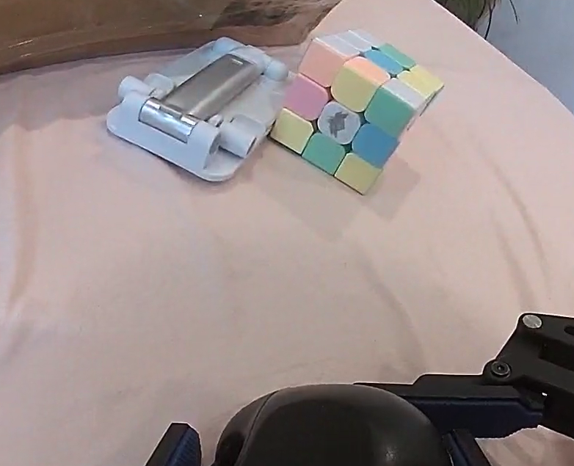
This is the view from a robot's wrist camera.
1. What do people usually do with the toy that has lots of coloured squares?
Twist it to match the colours
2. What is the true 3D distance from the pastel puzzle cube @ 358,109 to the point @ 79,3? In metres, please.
0.133m
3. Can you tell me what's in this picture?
A pastel puzzle cube and a white and silver folding stand lie on a pale pink cloth, with black gripper parts at the bottom and something brown along the top left edge.
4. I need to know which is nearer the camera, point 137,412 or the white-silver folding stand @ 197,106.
point 137,412
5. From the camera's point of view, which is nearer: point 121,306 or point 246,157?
point 121,306
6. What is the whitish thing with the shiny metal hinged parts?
A folding stand
